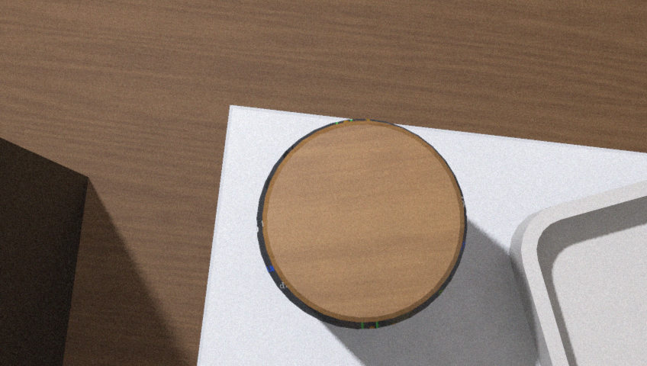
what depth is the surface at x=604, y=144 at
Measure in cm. 135
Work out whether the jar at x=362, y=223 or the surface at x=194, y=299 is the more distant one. surface at x=194, y=299
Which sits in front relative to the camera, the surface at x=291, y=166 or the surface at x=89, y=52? surface at x=291, y=166
